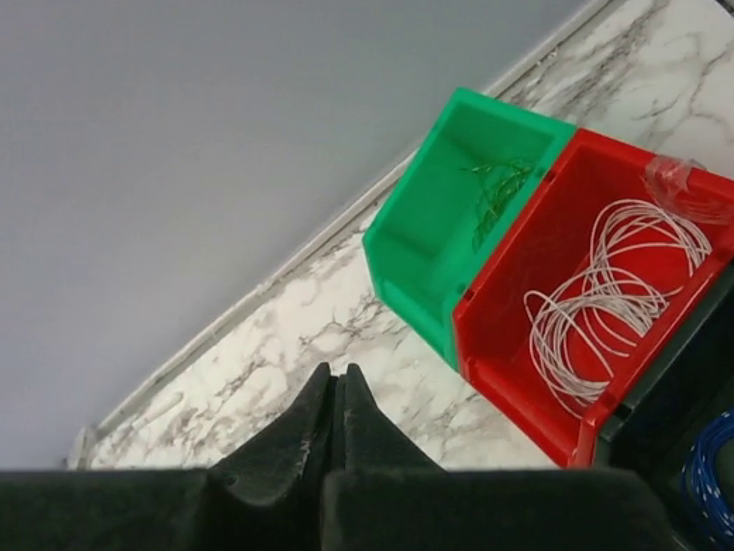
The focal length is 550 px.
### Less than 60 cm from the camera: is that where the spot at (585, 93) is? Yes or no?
yes

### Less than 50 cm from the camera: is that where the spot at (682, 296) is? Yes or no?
yes

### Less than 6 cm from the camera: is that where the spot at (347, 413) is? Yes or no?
no

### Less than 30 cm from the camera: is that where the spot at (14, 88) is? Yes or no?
no

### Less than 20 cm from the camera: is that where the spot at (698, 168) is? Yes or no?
no

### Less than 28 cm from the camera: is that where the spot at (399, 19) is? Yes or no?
no

